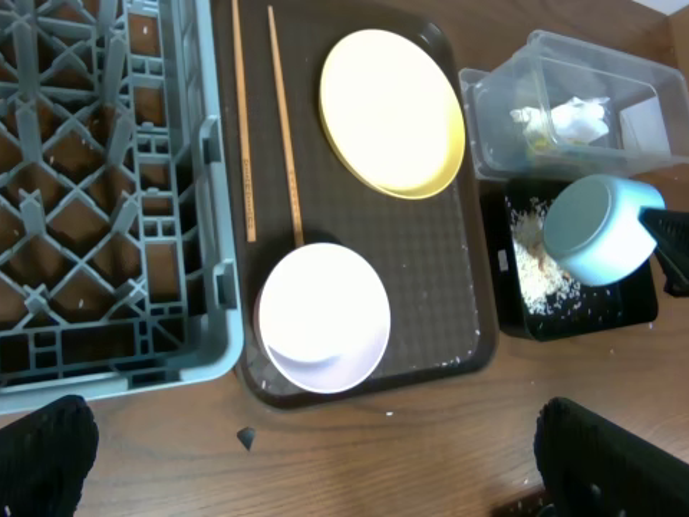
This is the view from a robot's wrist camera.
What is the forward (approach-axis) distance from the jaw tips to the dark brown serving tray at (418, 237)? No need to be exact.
approximately 0.38 meters

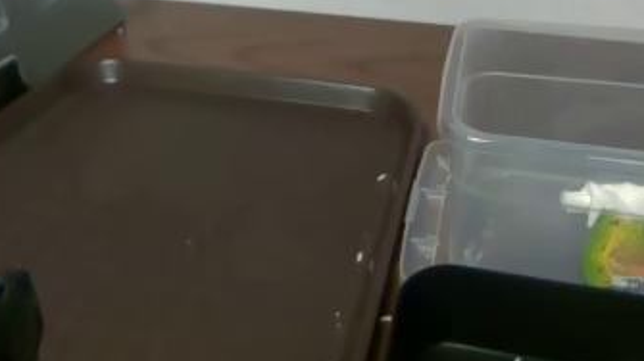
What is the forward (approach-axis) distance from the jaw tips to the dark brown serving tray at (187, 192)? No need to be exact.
approximately 0.26 meters

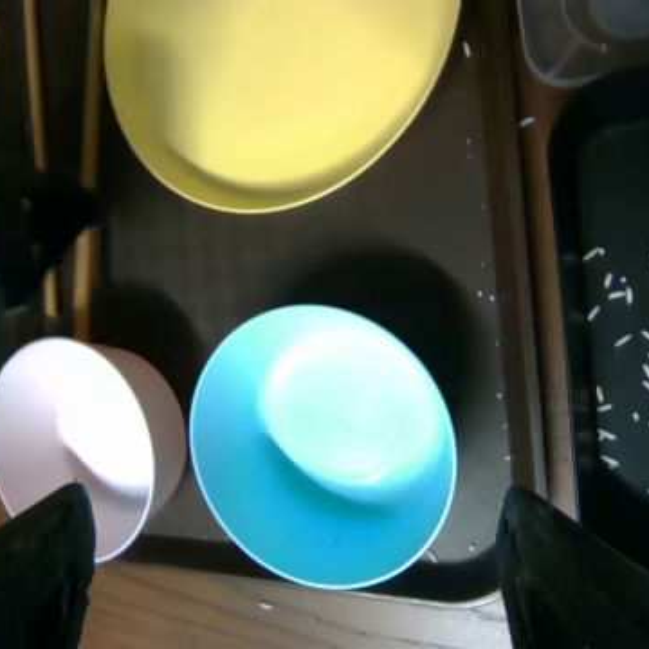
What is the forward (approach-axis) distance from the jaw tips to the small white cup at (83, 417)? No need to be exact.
approximately 0.22 meters

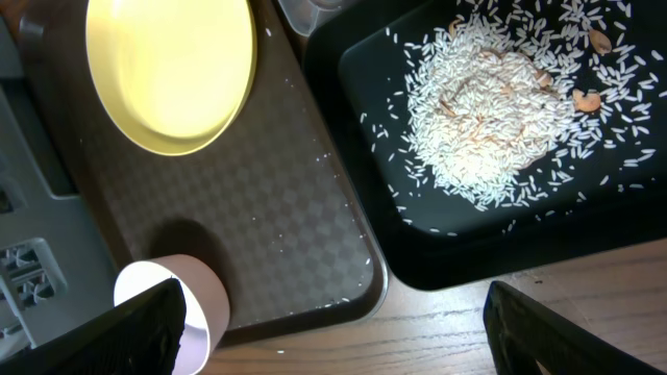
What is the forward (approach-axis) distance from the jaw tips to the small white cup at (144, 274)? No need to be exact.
approximately 0.18 meters

